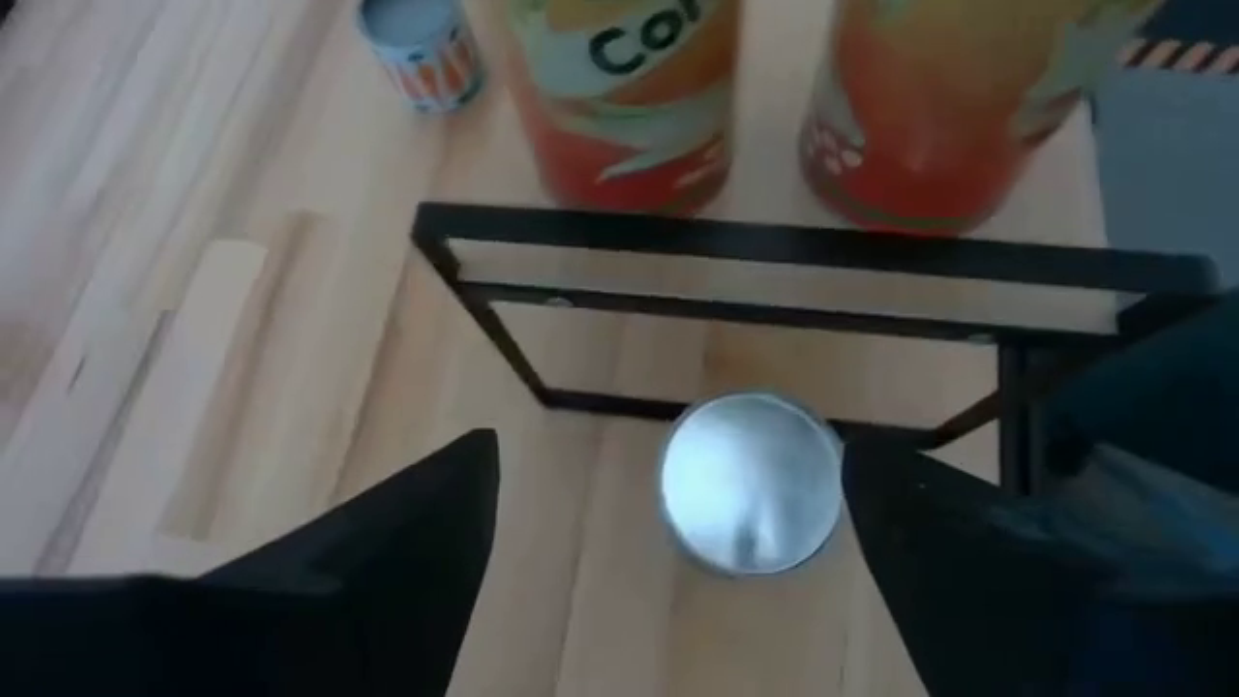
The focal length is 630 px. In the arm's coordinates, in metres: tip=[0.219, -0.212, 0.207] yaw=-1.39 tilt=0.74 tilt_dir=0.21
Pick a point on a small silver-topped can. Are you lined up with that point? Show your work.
Small silver-topped can: pixel (754, 486)
Going straight down, the gripper lands at: (657, 561)
Error right in the picture ≈ 0.034 m
Error up in the picture ≈ 0.017 m
Picture right, in the arm's axes = (cos(yaw), sin(yaw)) = (cos(-1.39), sin(-1.39)) = (0.180, -0.984)
Picture up, in the arm's axes = (-sin(yaw), cos(yaw)) = (0.984, 0.180)
Move = error right · picture right + error up · picture up = 0.034 · (0.180, -0.984) + 0.017 · (0.984, 0.180) = (0.023, -0.030) m
Target = tip + move = (0.219, -0.212) + (0.023, -0.030) = (0.242, -0.242) m
Distance to move = √(0.023² + (-0.030)²) = 0.038 m
Lined up (within 0.02 m)? 0.038 ≥ 0.02, so no
